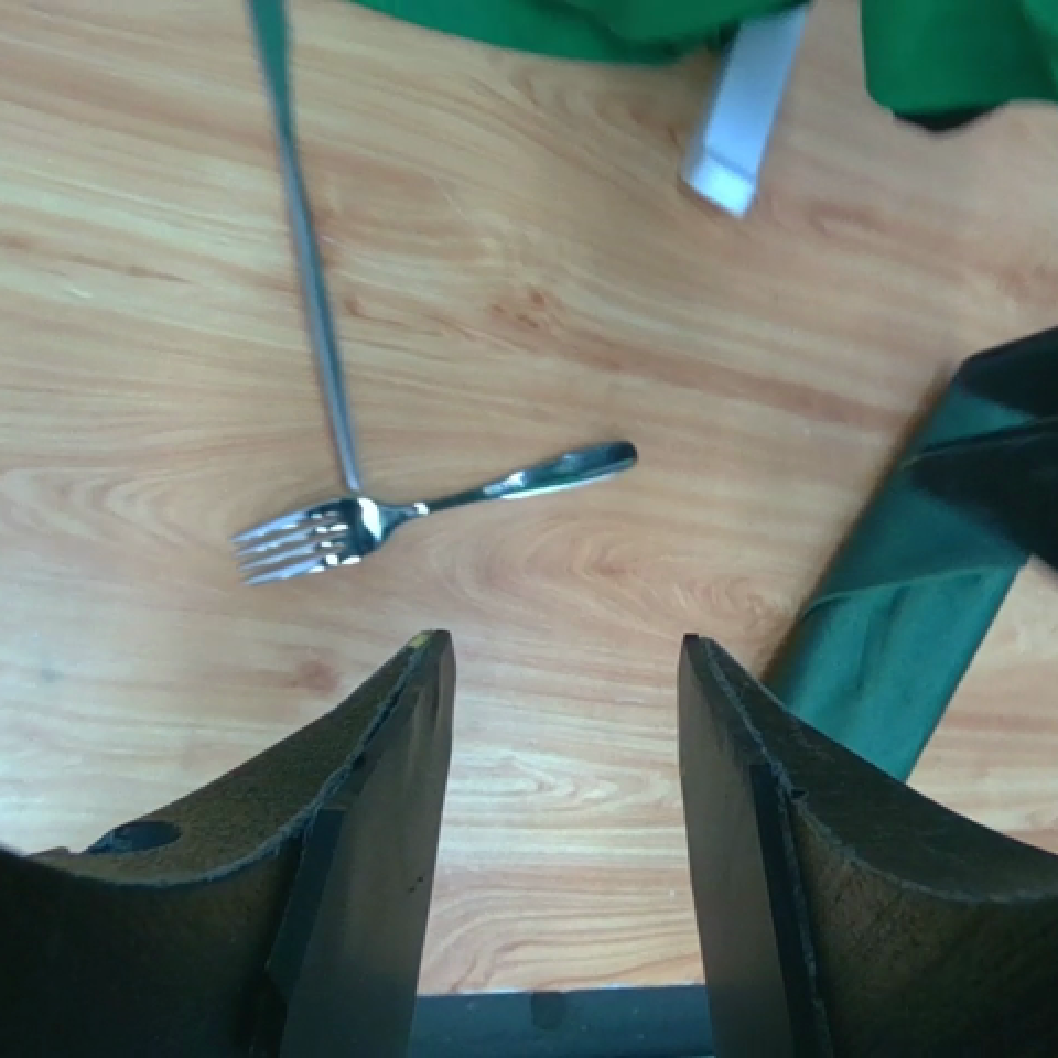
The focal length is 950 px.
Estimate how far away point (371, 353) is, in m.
0.369
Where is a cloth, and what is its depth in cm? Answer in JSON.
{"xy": [957, 54], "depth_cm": 27.3}
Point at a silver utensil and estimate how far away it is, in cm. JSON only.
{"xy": [338, 397], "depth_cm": 35.8}
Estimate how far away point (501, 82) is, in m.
0.400
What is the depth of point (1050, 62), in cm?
25.5
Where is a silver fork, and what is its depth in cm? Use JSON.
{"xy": [314, 541], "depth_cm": 34.9}
